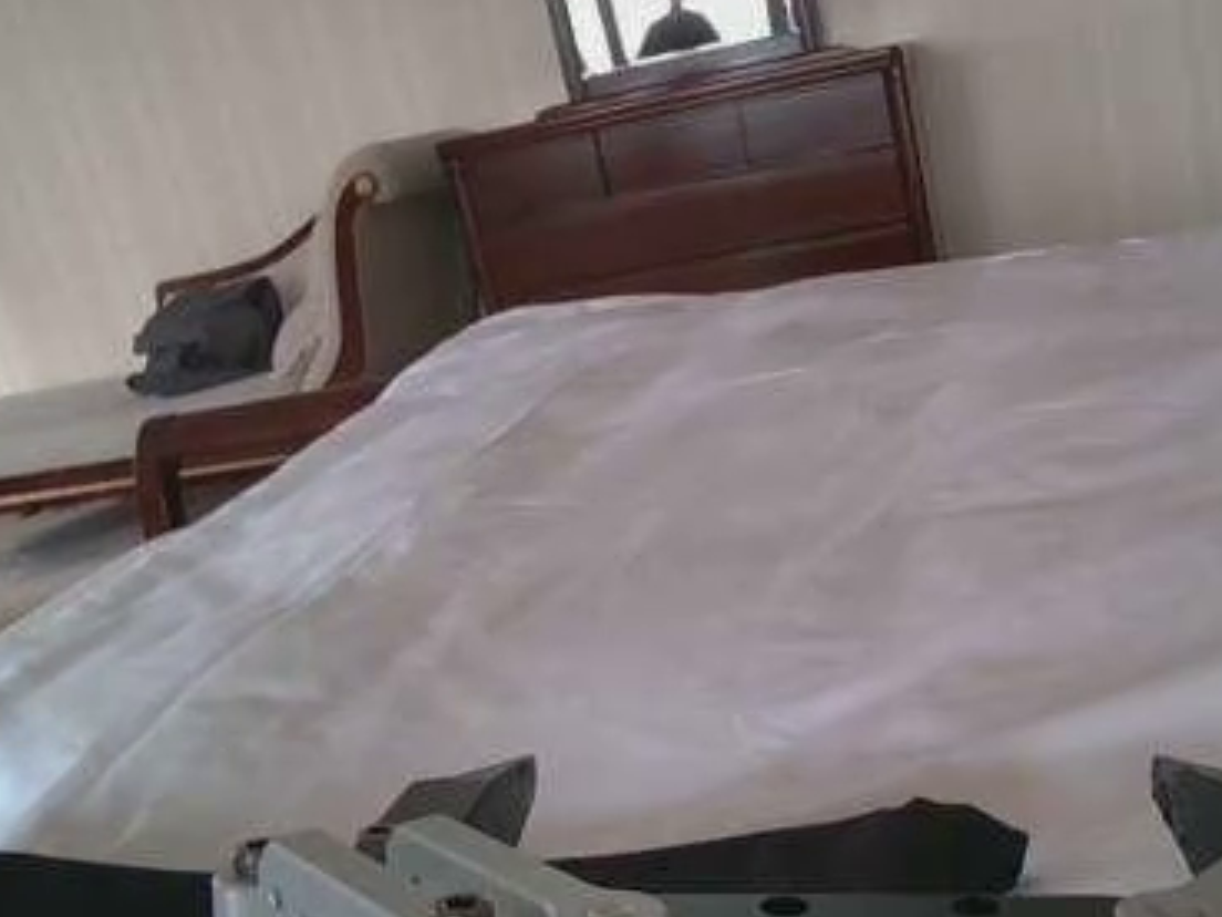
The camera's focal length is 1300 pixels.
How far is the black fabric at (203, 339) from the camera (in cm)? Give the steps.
Actual size ≈ 39.0 cm
Opposite edges: (138, 353), (281, 324)
Apparent size = √((281 - 138)² + (353 - 324)²) = 146 px
Distance = focal length · actual size / apparent size = 1300 · 39.0 / 146 = 347.3 cm
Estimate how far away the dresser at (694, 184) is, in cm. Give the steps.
Actual size ≈ 113.6 cm
Opposite edges: (466, 221), (919, 149)
Apparent size = √((919 - 466)² + (221 - 149)²) = 459 px
Distance = focal length · actual size / apparent size = 1300 · 113.6 / 459 = 321.7 cm
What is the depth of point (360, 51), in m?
3.641
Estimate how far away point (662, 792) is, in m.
0.564
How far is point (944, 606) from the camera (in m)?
0.665
